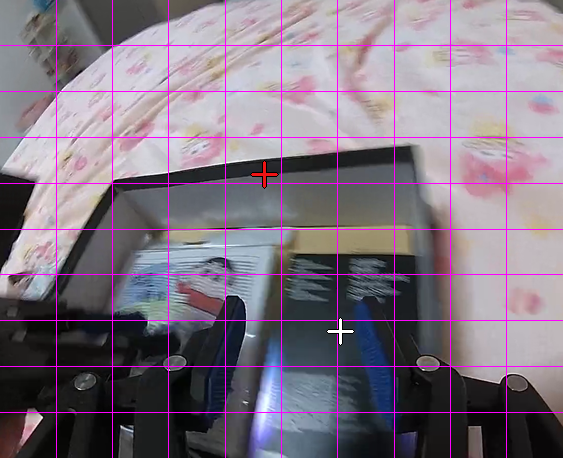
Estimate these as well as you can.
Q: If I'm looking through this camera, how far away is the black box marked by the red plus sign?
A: approx. 24.5 cm
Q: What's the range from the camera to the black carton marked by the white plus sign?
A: approx. 20.2 cm
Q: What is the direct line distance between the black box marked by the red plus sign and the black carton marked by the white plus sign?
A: approx. 13.1 cm
